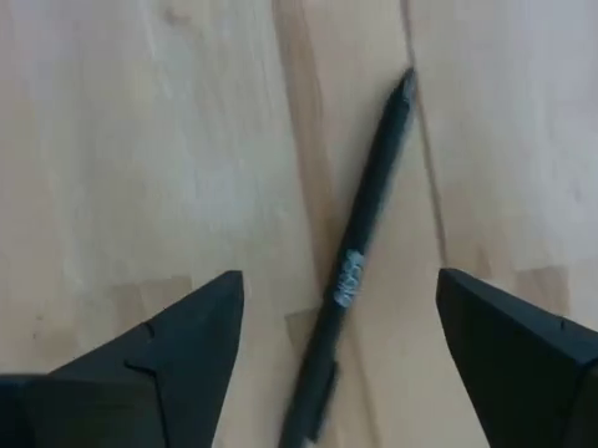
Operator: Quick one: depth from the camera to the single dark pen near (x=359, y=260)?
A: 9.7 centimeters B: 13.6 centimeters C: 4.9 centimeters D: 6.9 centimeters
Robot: B
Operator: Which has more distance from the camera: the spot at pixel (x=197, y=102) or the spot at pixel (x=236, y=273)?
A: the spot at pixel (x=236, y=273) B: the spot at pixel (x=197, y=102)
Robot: B
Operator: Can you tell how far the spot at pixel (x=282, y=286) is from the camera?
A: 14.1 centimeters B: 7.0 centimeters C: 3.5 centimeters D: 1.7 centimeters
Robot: A
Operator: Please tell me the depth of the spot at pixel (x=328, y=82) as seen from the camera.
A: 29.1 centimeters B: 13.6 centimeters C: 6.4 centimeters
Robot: B
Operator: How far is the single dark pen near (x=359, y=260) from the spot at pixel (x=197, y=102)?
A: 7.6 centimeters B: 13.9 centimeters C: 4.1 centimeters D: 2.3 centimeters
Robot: A
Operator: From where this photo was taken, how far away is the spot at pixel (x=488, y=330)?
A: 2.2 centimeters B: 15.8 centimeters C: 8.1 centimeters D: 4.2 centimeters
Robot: C
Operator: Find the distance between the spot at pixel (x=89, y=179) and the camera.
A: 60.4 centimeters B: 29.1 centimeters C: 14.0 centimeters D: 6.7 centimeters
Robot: C
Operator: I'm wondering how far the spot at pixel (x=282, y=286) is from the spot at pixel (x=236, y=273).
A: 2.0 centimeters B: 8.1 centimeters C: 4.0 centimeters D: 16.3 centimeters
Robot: C
